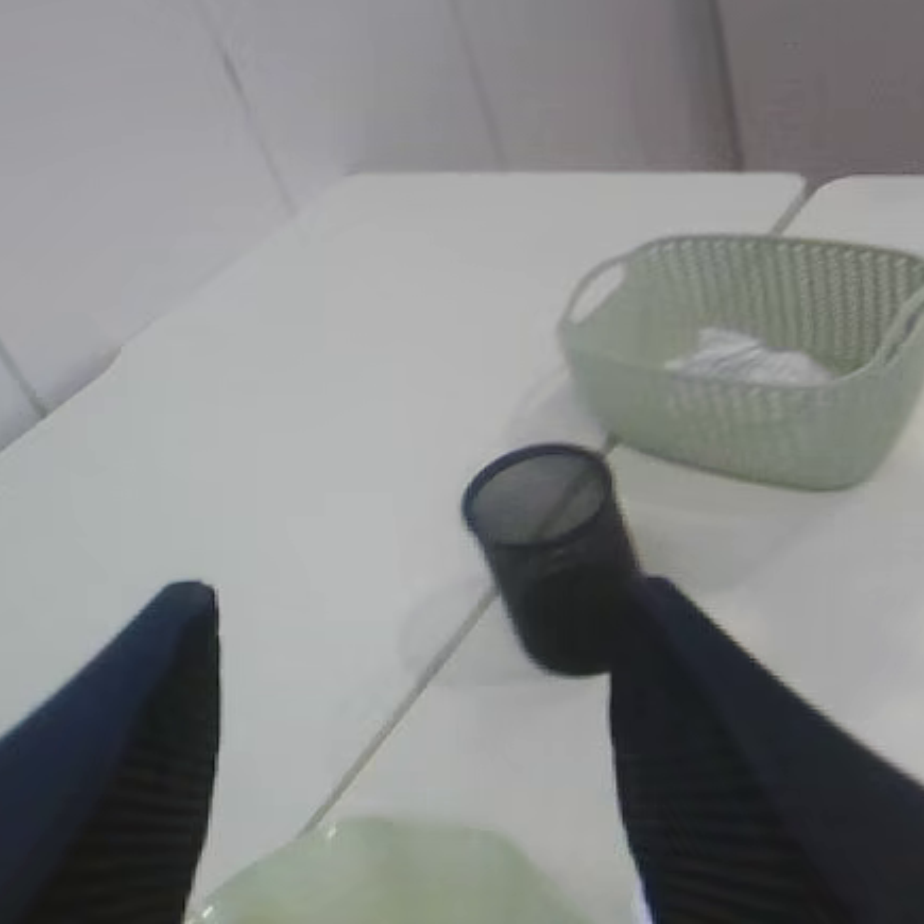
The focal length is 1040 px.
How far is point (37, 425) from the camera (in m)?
1.048
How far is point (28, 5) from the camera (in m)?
1.003
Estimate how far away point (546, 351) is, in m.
0.854
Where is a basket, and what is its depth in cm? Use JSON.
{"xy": [840, 302], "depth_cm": 68.9}
